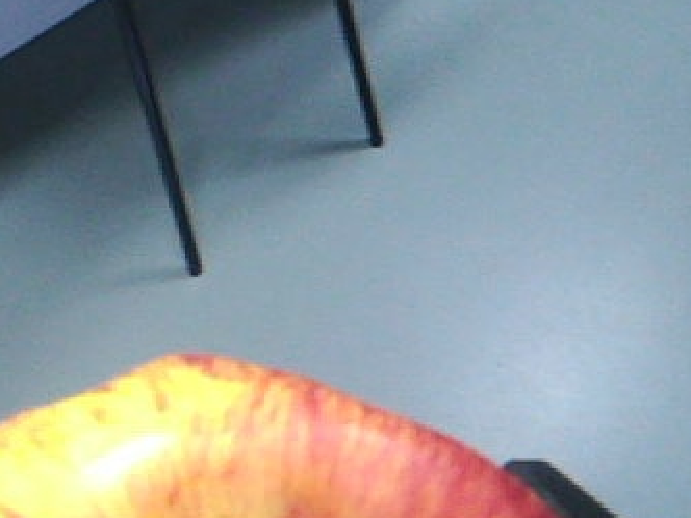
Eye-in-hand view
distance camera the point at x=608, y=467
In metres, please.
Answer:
1.290 m
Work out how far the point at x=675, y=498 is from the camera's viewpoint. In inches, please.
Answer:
50.2 in
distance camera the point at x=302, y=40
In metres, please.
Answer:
1.670 m
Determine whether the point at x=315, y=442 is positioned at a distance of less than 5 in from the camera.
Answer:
yes
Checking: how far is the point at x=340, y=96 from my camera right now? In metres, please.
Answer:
1.607 m
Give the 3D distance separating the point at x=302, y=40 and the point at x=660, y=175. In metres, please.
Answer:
0.582 m
